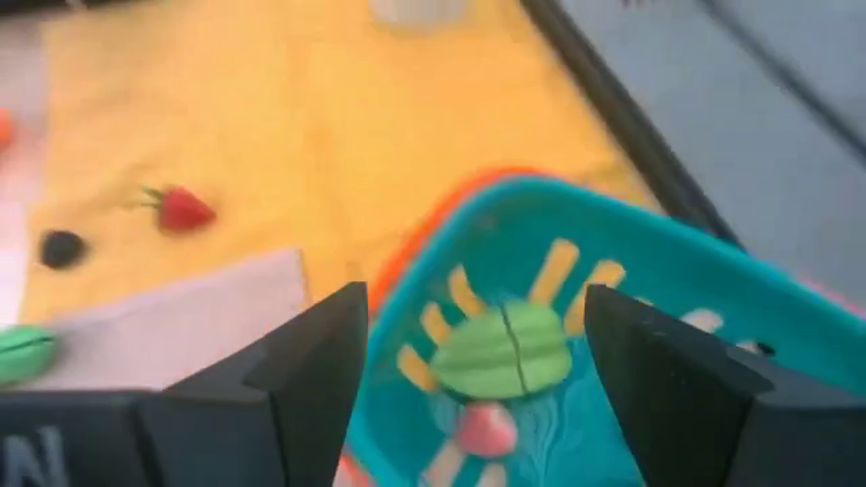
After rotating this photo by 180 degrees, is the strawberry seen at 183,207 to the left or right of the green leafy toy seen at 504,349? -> right
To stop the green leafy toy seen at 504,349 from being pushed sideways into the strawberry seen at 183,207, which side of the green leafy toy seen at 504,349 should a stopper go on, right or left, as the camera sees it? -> left
